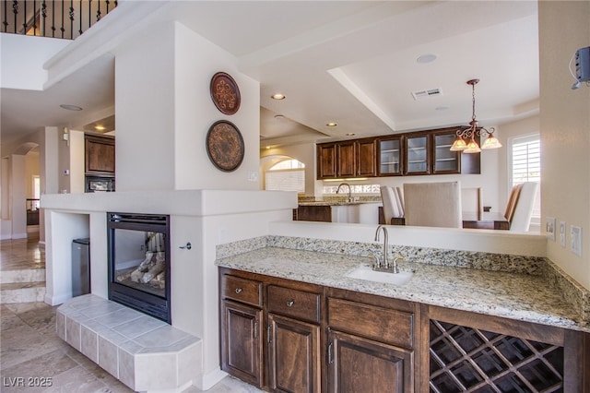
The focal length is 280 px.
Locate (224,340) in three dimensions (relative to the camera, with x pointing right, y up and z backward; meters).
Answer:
(-0.51, -1.04, -2.04)

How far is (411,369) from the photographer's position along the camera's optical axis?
4.40 ft

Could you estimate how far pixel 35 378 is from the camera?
2.10m

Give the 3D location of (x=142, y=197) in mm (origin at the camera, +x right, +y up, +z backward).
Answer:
(-1224, -11, -2275)

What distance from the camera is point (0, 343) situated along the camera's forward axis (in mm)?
2615

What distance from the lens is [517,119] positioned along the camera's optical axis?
489 centimetres

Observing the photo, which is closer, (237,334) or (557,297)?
(557,297)

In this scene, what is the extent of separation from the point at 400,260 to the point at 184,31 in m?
2.40

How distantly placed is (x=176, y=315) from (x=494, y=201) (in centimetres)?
574

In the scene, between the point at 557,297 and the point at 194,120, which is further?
the point at 194,120

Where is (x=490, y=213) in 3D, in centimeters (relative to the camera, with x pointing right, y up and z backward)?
(288, -25, -416)

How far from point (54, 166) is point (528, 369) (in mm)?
6902

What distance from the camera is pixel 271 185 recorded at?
8.09m

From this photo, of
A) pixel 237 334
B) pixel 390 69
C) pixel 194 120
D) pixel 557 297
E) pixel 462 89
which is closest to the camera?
pixel 557 297

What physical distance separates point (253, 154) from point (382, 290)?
1977 millimetres

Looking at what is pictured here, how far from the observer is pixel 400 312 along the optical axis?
1379mm

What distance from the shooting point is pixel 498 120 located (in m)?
4.97

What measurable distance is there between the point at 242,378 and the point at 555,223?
206cm

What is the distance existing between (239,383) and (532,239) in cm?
209

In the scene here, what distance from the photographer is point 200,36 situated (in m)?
2.37

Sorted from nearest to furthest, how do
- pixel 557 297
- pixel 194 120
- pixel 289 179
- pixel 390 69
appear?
pixel 557 297
pixel 194 120
pixel 390 69
pixel 289 179

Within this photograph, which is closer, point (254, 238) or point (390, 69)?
point (254, 238)

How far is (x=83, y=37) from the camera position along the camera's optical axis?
2715mm
